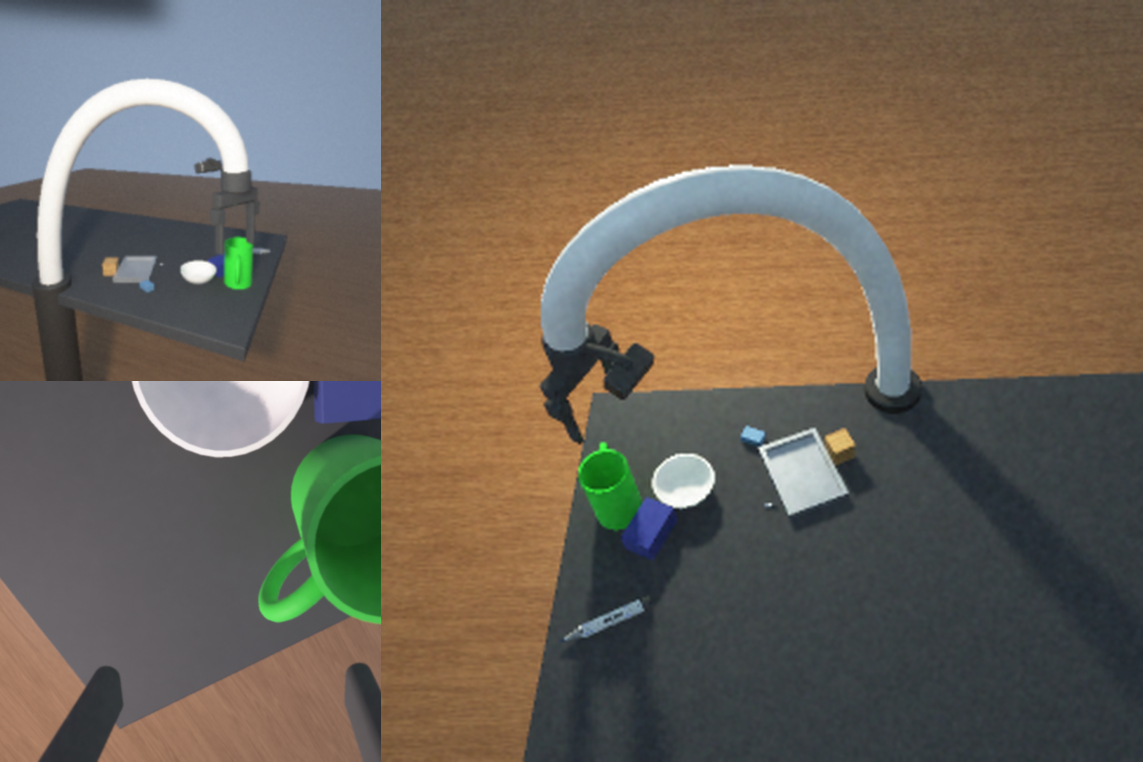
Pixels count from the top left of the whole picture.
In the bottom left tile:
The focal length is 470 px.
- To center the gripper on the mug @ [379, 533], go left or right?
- right
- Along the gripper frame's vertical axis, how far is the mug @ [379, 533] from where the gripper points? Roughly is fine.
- 0.03 metres up
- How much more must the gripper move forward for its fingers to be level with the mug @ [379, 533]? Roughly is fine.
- approx. 0.12 metres
